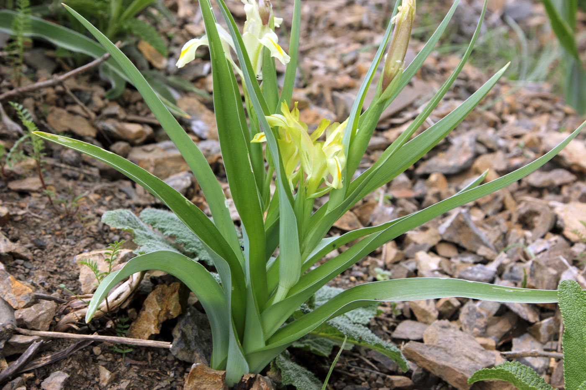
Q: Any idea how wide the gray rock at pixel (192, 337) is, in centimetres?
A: 2.9 centimetres
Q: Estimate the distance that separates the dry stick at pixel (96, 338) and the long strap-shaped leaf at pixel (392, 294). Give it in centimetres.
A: 20.7 centimetres
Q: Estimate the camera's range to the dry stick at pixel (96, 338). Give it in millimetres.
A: 446 millimetres
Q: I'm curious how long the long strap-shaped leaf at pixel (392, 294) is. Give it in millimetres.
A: 211 millimetres
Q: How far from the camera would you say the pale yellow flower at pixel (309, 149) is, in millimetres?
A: 407 millimetres
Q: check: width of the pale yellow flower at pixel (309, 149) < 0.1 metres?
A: Yes
